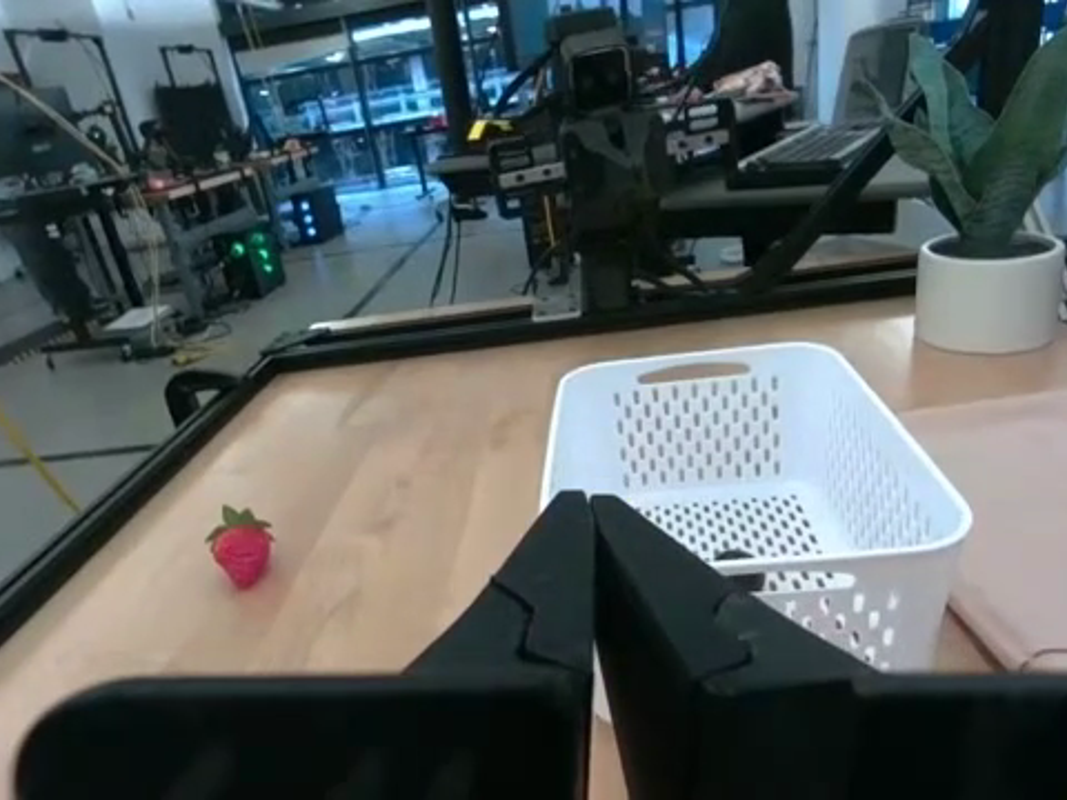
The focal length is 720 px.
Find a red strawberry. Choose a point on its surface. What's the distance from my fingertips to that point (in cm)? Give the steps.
Where the fingertips would meet: pixel (597, 532), depth ≈ 11.0 cm
Red strawberry: pixel (241, 541), depth ≈ 40.3 cm
Forward = object depth − fingertip depth = 40.3 − 11.0 = 29.3 cm
Right of the fingertips ≈ -17.3 cm
Down from the fingertips ≈ 5.6 cm
Total distance = √(forward² + right² + down²) = √(29.3² + (-17.3)² + 5.6²) = 34.5 cm
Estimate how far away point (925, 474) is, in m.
0.259
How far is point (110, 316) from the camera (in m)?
3.719
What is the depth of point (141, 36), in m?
3.977
